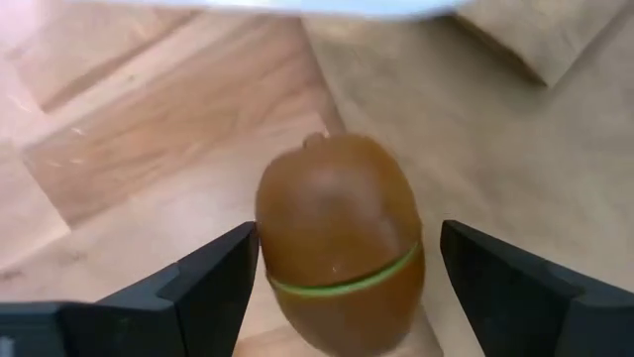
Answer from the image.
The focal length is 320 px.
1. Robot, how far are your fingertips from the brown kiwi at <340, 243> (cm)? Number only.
2.1
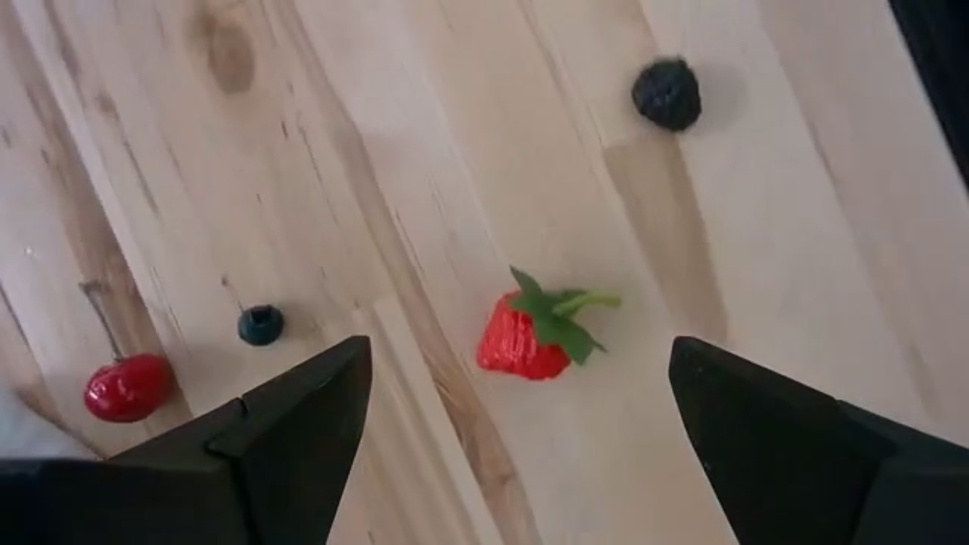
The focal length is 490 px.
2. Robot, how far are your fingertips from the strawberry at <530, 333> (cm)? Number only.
5.2
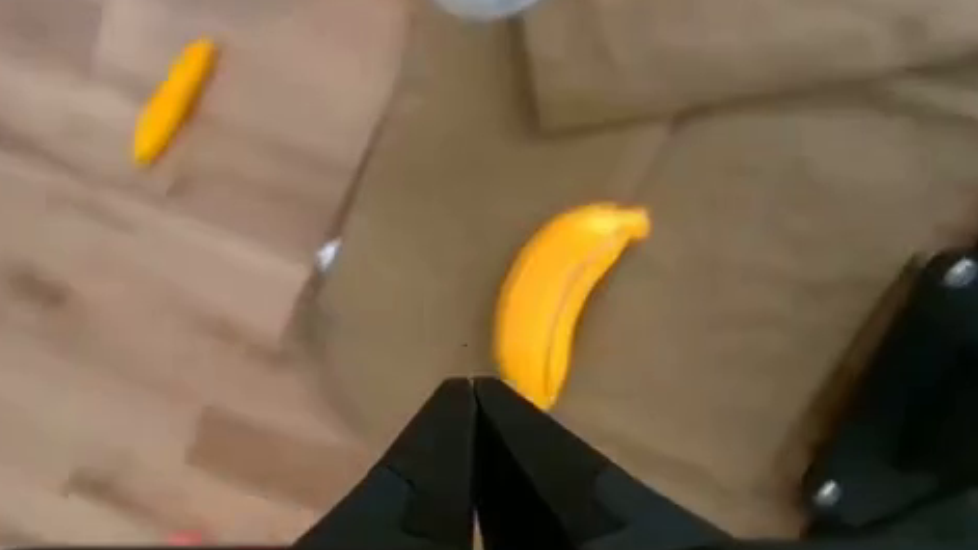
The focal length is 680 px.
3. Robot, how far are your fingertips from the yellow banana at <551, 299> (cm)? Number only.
19.2
